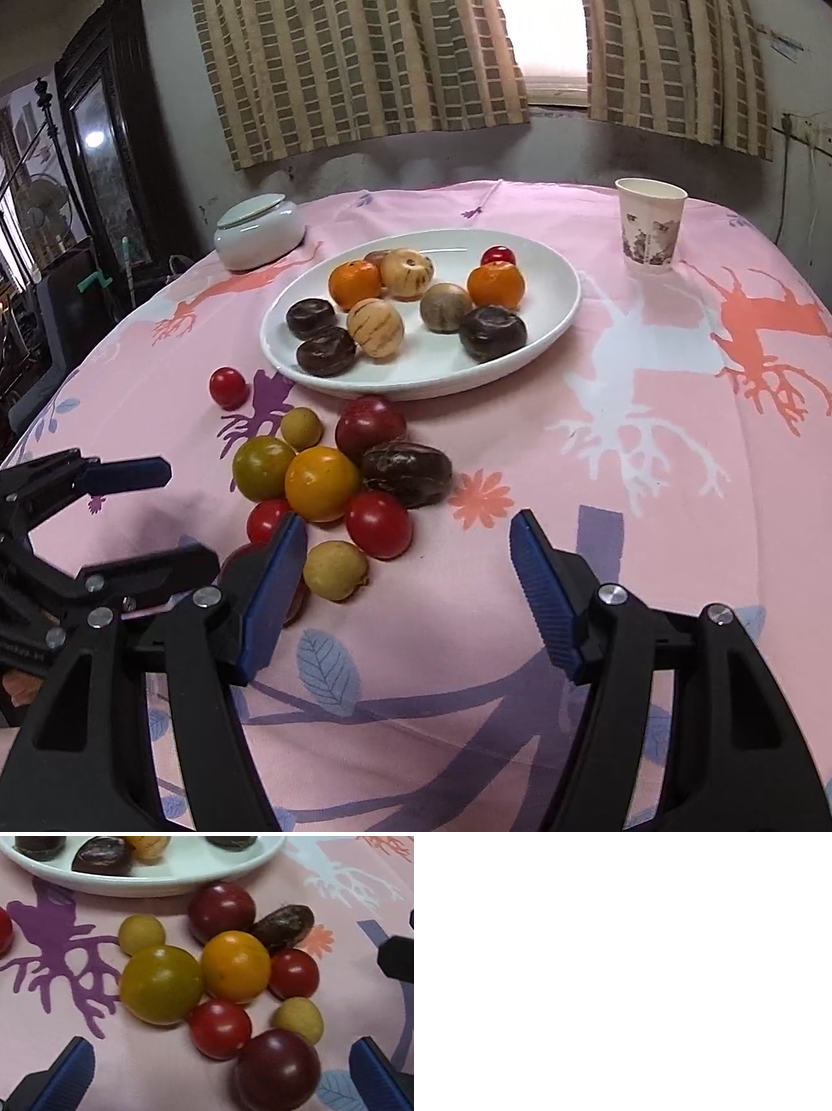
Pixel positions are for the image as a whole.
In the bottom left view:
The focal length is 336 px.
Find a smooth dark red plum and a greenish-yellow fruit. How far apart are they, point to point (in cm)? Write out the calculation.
Smooth dark red plum: at (277, 1071), depth ≈ 12.7 cm
Greenish-yellow fruit: at (160, 985), depth ≈ 14.8 cm
Offset across the image ≈ 6.0 cm
Depth offset = 14.8 − 12.7 = 2.1 cm
Total distance = √(offset across the image² + depth offset²) = √(6.0² + 2.1²) = 6.4 cm
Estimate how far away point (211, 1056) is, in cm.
15.2
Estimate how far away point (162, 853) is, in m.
0.251
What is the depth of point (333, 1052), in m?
0.174
